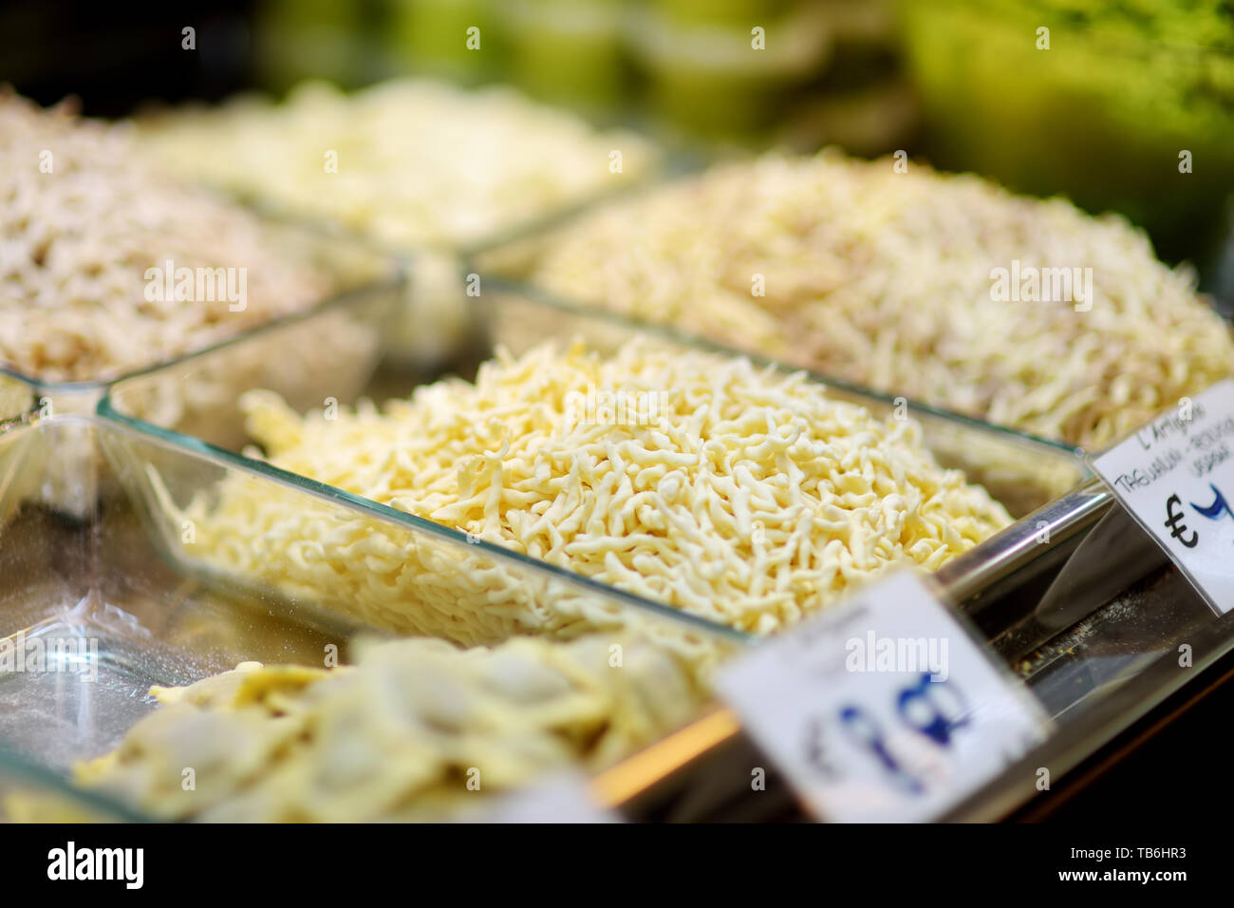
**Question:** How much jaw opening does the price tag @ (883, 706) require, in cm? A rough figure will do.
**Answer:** 7 centimeters

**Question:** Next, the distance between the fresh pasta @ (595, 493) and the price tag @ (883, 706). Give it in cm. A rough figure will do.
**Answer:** 11 centimeters

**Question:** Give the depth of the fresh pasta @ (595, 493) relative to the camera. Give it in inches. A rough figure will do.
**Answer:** 19 inches

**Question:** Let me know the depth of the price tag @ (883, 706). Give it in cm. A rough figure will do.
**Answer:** 40 centimeters

